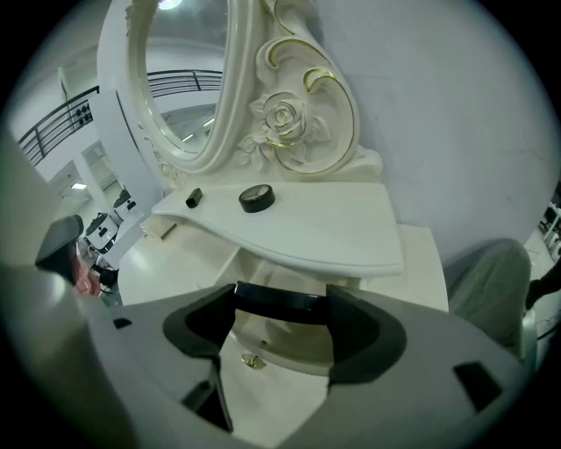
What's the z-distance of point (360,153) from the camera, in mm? 142
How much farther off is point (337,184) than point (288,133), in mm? 29
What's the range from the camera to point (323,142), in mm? 152
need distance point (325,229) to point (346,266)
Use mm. 42
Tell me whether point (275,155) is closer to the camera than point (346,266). No
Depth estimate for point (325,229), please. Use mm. 121
